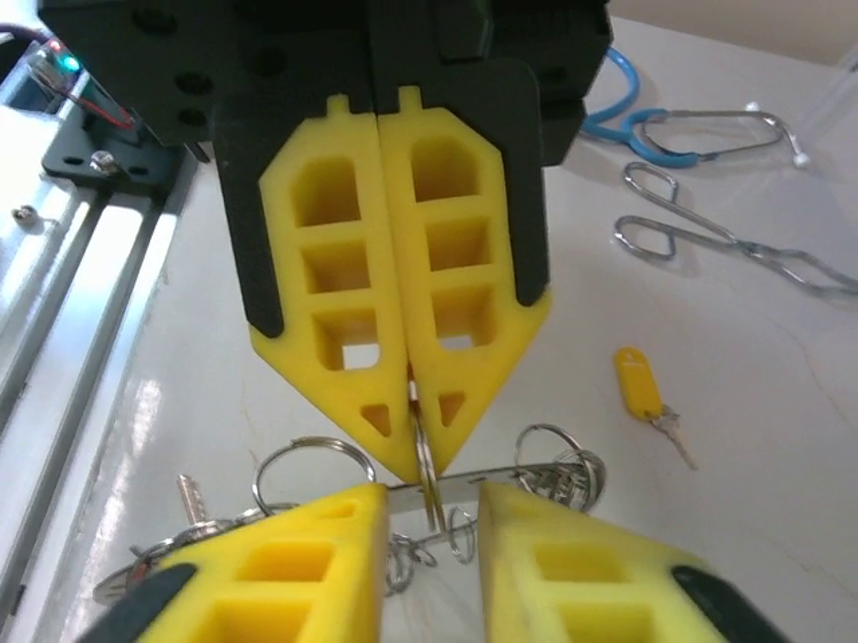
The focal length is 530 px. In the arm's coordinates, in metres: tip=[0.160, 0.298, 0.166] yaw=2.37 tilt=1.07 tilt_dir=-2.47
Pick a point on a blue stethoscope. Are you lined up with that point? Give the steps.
Blue stethoscope: pixel (653, 153)
Where the gripper would land if lowered vertically: (347, 599)
Error right in the image ≈ 0.219 m
Error up in the image ≈ 0.333 m
Image right, in the arm's axes = (cos(yaw), sin(yaw)) = (cos(2.37), sin(2.37)) = (-0.717, 0.697)
Image up, in the arm's axes = (-sin(yaw), cos(yaw)) = (-0.697, -0.717)
Move = error right × image right + error up × image up = 0.219 × (-0.717, 0.697) + 0.333 × (-0.697, -0.717) = (-0.389, -0.086) m
Target = tip + move = (0.160, 0.298) + (-0.389, -0.086) = (-0.229, 0.212) m
Distance to move = √((-0.389)² + (-0.086)²) = 0.398 m
Lined up (within 0.02 m)? 0.398 ≥ 0.02, so no
